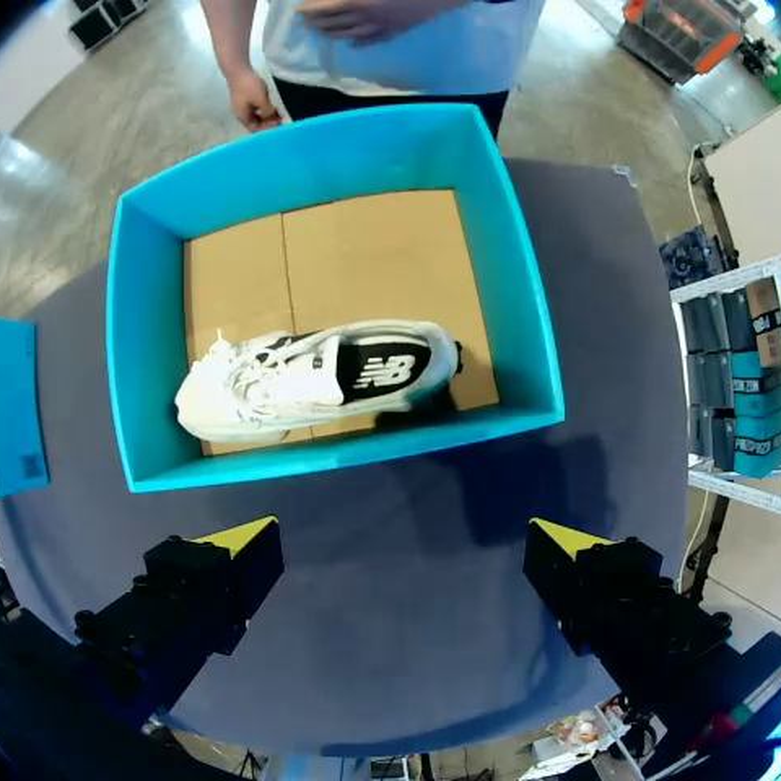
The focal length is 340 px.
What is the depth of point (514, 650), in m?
0.39
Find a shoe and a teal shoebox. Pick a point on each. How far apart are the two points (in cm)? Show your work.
Shoe: pixel (257, 389), depth ≈ 27.2 cm
Teal shoebox: pixel (394, 147), depth ≈ 27.6 cm
Offset across the image ≈ 27.1 cm
Depth offset = 27.6 − 27.2 = 0.4 cm
Total distance = √(offset across the image² + depth offset²) = √(27.1² + 0.4²) = 27.1 cm
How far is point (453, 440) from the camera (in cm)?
23.5
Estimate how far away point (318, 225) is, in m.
0.36
